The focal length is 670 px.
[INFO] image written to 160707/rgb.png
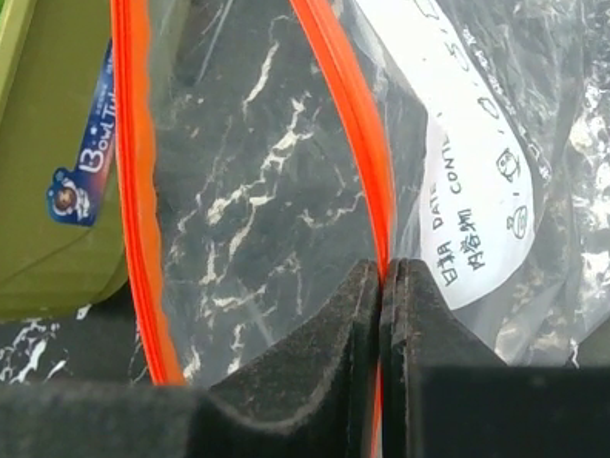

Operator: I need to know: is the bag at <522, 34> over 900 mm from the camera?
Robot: No.
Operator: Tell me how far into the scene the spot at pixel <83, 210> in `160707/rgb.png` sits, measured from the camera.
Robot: About 446 mm.
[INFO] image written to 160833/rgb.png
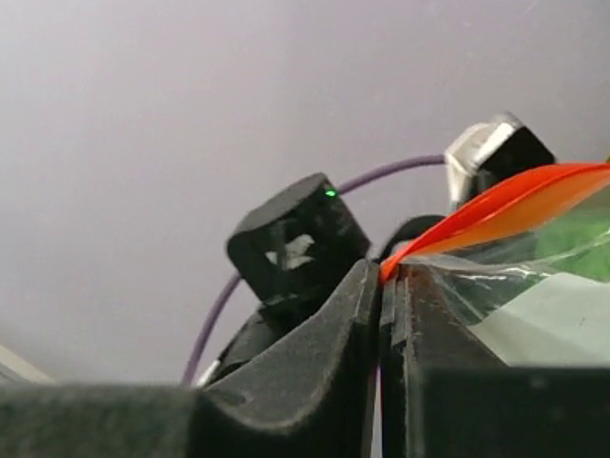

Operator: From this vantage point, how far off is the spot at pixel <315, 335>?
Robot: About 103 mm.
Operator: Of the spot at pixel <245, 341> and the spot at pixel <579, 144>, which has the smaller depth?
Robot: The spot at pixel <245, 341>.
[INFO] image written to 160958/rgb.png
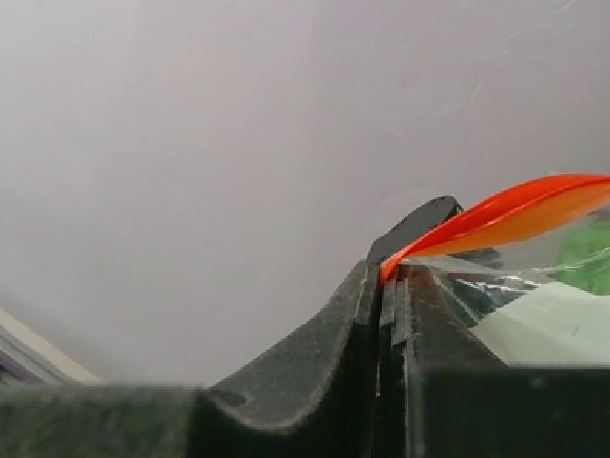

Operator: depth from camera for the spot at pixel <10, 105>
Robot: About 756 mm.
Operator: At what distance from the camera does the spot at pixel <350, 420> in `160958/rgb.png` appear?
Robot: About 92 mm.
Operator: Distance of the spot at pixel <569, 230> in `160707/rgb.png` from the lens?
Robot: About 378 mm.
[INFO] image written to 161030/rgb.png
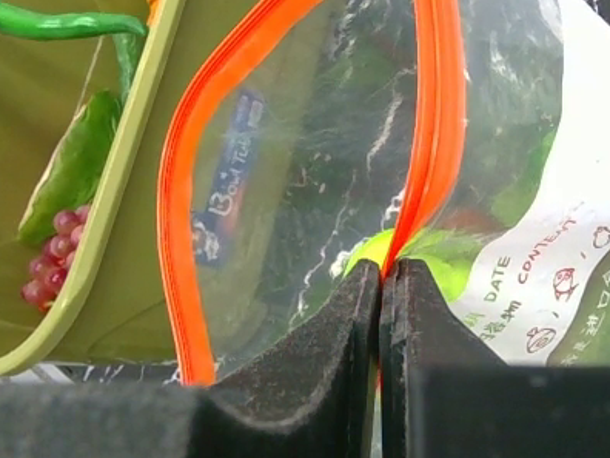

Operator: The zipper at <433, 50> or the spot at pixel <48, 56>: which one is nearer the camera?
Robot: The zipper at <433, 50>.
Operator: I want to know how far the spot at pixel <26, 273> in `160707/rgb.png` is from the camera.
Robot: About 420 mm.
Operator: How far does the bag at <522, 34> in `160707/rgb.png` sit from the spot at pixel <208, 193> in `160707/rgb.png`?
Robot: About 246 mm.
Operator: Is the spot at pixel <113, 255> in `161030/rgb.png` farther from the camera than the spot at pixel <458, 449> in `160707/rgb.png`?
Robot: Yes.
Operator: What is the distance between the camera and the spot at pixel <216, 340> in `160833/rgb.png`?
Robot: About 792 mm.
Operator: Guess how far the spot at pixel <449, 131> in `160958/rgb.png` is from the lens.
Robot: About 714 mm.
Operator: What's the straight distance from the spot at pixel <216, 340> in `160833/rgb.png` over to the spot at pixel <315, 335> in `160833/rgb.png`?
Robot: About 704 mm.
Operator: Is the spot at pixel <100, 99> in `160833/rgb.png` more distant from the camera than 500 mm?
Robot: Yes.
